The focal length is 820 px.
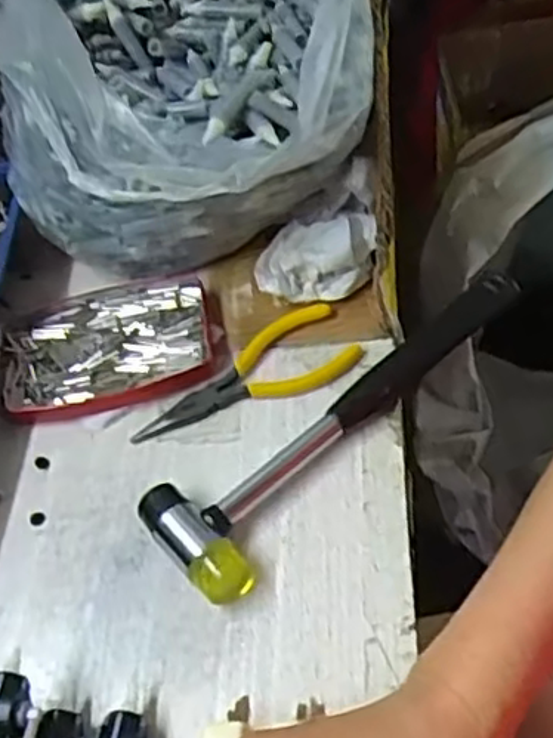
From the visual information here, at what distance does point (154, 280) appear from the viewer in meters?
0.507

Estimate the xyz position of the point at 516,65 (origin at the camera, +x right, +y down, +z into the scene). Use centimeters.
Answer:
(33.7, -42.5, 112.5)

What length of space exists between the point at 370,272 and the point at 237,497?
0.160 m

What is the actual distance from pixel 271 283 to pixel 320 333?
0.133ft

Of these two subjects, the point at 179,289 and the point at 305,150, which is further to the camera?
the point at 179,289

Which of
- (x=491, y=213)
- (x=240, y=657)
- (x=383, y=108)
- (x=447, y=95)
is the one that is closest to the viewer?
(x=240, y=657)

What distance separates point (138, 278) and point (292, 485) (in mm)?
177

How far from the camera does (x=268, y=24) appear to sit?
18.24 inches

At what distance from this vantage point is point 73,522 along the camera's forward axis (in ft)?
1.374

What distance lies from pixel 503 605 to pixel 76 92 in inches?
12.54

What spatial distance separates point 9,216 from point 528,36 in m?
0.880

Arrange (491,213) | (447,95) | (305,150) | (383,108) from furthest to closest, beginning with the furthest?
(447,95)
(491,213)
(383,108)
(305,150)

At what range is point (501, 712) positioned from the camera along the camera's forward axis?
275 millimetres

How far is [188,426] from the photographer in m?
0.442

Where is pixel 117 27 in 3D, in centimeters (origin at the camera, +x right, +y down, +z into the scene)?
(-9.3, -20.0, 47.3)

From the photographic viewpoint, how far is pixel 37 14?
0.460 meters

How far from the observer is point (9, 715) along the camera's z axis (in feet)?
1.086

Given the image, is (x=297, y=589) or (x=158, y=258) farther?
(x=158, y=258)

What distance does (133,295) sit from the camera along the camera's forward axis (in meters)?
0.500

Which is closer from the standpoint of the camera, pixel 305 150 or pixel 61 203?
pixel 305 150

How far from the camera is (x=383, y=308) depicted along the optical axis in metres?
0.464

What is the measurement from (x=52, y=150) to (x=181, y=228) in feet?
0.273

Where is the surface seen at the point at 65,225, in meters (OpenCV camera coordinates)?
(-0.126, -0.086, 0.493)
